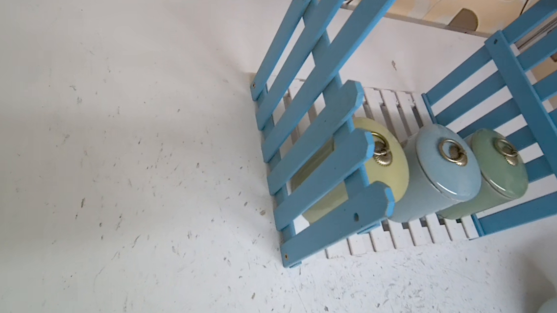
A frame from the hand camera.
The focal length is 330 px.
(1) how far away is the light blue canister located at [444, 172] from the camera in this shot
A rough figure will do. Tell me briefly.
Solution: The camera is 31 cm from the light blue canister located at [444, 172].
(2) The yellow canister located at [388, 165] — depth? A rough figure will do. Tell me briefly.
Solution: Maybe 28 cm.
